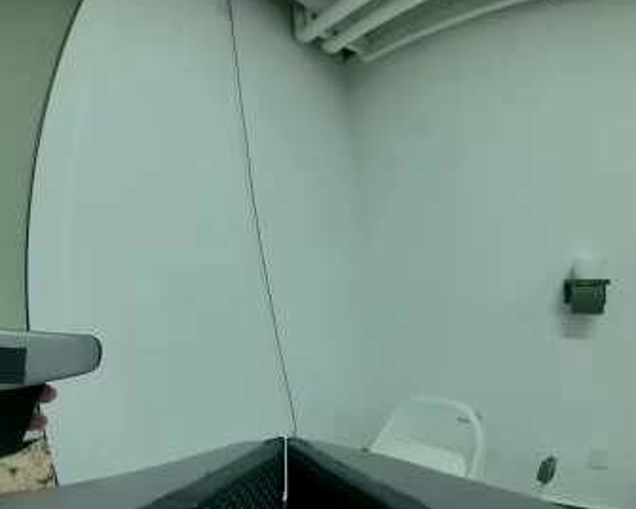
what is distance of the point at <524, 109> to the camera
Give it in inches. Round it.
Its depth is about 46 in.
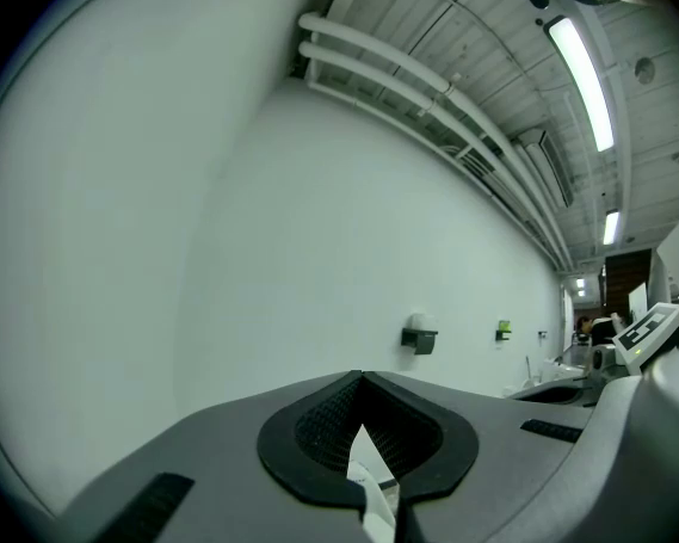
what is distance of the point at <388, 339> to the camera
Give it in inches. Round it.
Its depth is about 34 in.
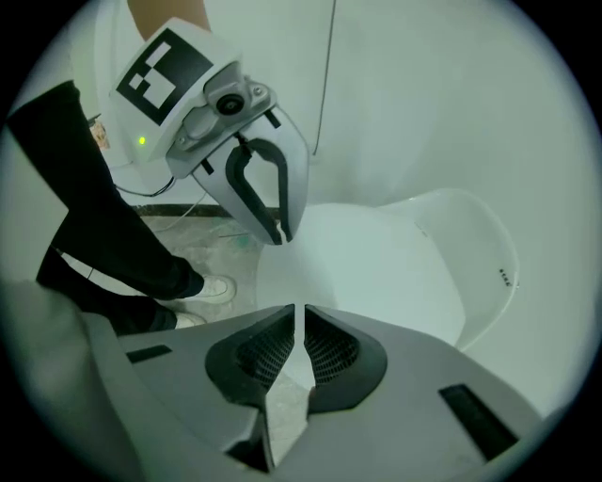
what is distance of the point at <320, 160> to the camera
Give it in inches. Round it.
Its depth is about 23 in.
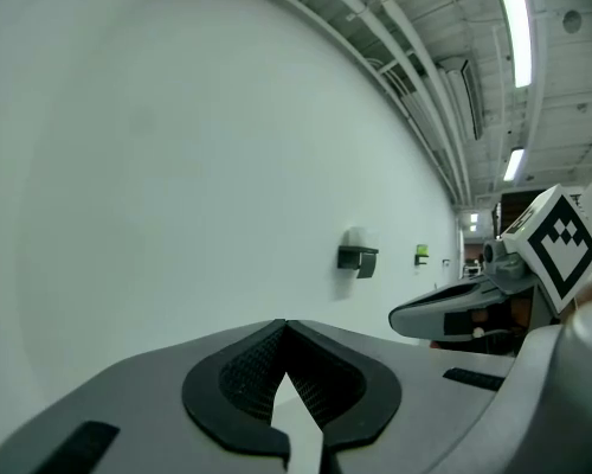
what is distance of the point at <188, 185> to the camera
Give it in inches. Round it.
Its depth is about 16 in.
